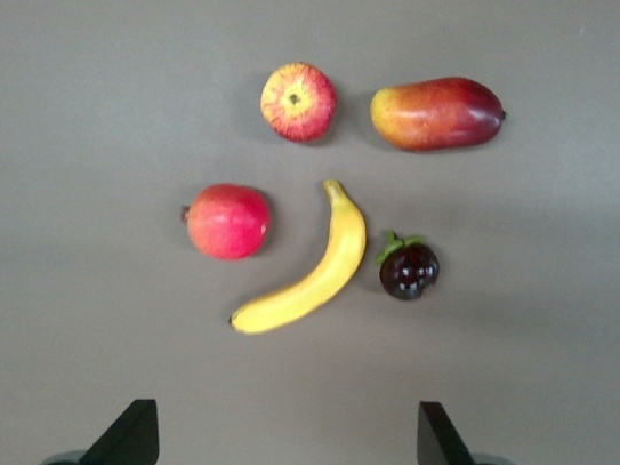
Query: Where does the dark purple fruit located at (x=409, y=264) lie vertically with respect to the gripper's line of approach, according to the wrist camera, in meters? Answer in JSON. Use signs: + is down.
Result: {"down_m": -0.033}
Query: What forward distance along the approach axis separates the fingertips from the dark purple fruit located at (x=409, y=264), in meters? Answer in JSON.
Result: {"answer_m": 0.270}
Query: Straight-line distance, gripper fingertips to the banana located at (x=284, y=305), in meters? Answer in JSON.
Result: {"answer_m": 0.301}
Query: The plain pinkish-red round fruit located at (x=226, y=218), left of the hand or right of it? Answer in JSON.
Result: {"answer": "left"}
